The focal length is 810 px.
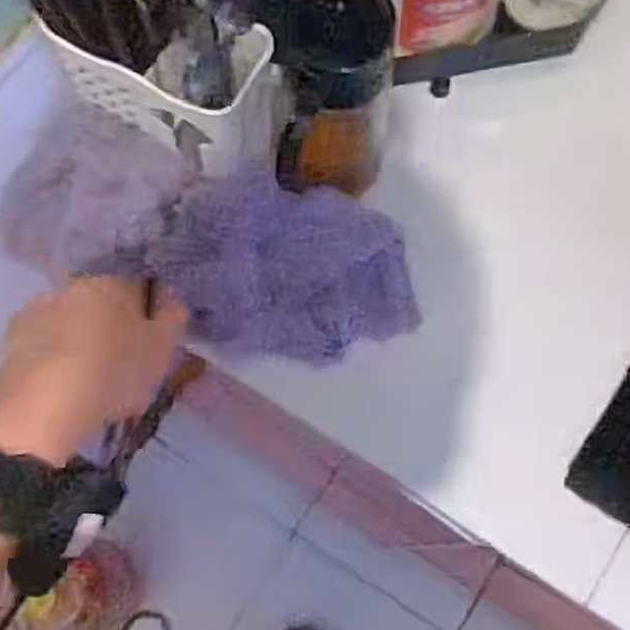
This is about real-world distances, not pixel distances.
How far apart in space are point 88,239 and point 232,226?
0.112 metres

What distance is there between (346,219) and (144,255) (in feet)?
0.514

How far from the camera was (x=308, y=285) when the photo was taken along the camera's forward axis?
627mm

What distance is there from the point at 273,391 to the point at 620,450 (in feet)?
0.911

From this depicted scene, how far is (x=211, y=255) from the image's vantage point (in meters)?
0.621

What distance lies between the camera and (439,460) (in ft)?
2.108

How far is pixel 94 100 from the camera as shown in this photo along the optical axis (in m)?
0.576

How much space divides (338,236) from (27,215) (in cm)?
23.7

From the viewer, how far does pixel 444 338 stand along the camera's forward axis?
654 millimetres

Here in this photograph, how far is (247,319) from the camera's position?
2.079 ft

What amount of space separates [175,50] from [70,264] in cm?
18.5

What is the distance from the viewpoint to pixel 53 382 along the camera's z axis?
39.8 cm

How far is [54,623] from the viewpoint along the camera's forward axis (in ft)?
3.164

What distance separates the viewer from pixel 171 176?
23.63 inches

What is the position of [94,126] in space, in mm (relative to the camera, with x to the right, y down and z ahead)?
(-159, -134, 584)

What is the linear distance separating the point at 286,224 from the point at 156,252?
0.335ft

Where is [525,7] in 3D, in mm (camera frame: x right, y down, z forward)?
(176, -258, 695)

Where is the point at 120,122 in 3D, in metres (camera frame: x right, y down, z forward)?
(-0.140, -0.137, 0.584)
